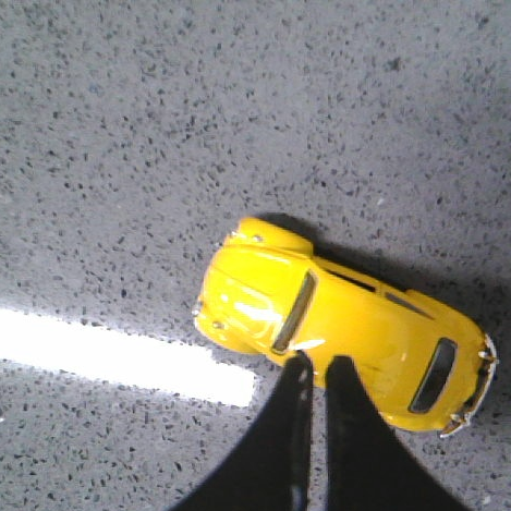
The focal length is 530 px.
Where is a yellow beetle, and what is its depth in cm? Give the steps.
Location: (272, 300)
Endpoints: (209, 266), (484, 394)
Size in the image = √((484 - 209)² + (394 - 266)²) = 303 px
Physical size ≈ 10.9 cm
Depth = focal length × physical size / size in the image = 530 × 10.9 / 303 = 19.1 cm
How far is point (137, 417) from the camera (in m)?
0.210
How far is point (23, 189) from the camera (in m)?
0.214
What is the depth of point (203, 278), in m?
0.212
